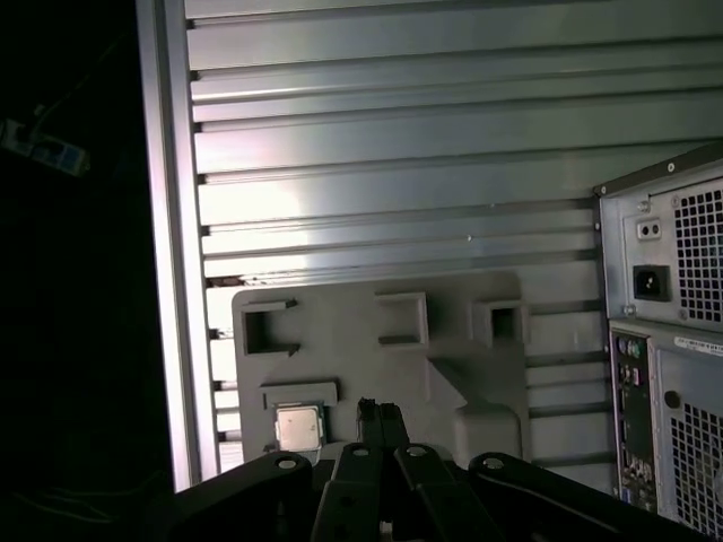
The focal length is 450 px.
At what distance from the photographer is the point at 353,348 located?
33.7 cm

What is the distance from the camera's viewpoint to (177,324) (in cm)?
34.2

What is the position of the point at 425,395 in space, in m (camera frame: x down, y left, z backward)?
(0.088, -0.050, -0.338)

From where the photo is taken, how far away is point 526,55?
339mm

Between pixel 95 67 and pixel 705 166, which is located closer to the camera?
pixel 705 166

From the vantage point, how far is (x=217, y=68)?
1.118 feet

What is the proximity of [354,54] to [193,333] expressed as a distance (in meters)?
0.246

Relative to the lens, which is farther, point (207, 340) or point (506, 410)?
point (207, 340)

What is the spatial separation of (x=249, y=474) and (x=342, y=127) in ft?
0.948

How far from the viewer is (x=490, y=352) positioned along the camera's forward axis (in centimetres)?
33.8

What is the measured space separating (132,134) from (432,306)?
1.117m

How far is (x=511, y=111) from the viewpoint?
34.0 cm

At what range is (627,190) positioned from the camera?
12.01 inches

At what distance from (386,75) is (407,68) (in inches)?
0.65

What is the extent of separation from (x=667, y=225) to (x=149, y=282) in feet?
3.803

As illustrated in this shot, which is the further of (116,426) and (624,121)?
(116,426)

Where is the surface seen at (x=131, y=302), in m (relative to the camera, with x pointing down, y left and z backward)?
(0.059, 0.598, -1.170)

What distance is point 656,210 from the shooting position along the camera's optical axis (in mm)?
292

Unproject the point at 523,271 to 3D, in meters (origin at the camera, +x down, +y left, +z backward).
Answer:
(-0.006, -0.126, -0.343)

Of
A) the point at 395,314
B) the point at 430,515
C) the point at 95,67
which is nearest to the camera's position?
the point at 430,515

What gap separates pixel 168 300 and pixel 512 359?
10.46 inches

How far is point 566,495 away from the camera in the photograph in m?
0.093

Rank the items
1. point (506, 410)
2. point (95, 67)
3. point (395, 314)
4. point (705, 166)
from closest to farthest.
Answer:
1. point (506, 410)
2. point (705, 166)
3. point (395, 314)
4. point (95, 67)
